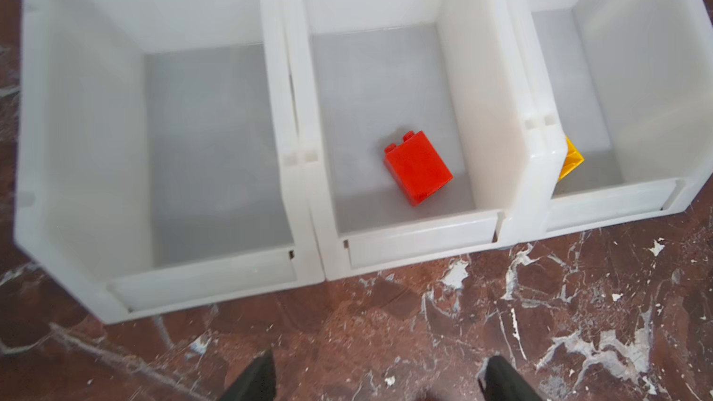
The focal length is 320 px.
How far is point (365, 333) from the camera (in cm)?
21.2
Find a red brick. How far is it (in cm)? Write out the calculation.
Pixel: (418, 167)
Edge pixels: (400, 144), (434, 193)
Apparent size = sqrt((434 - 400)^2 + (193 - 144)^2) = 60 px
True size ≈ 3.9 cm
Depth = focal length * true size / apparent size = 320 * 3.9 / 60 = 20.8 cm
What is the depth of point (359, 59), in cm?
24.4
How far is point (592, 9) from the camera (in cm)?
25.0
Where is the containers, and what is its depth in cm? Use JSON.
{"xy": [301, 117], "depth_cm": 15.3}
